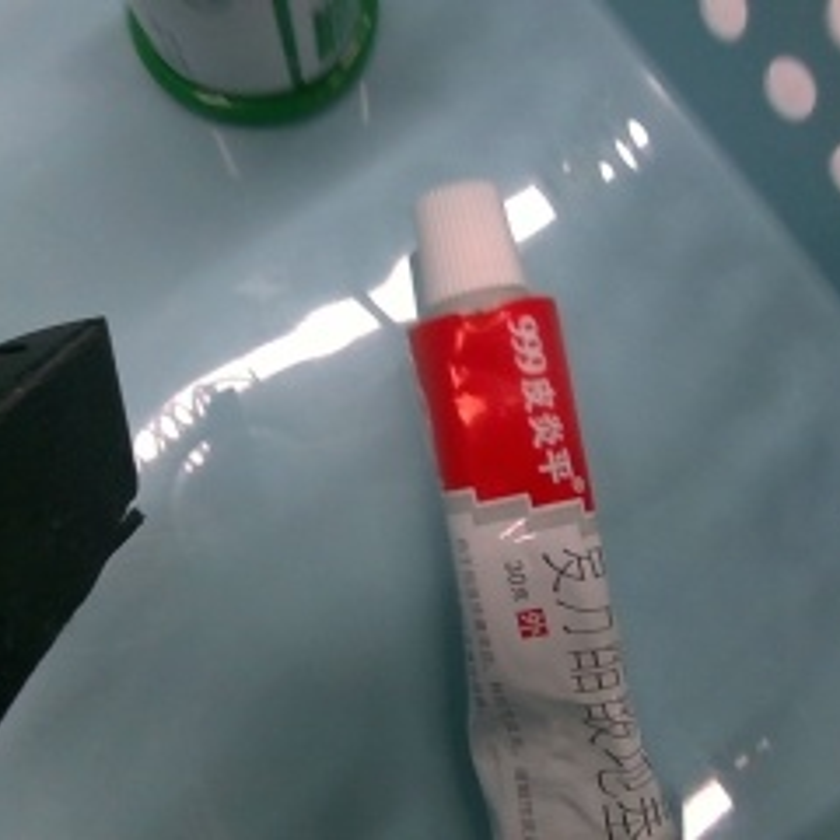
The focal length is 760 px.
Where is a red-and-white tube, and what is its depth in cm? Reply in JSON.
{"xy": [526, 526], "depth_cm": 10.0}
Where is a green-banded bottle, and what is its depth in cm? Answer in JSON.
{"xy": [253, 54], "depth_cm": 10.6}
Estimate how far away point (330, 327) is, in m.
0.119
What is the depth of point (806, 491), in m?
0.120
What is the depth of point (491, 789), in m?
0.105
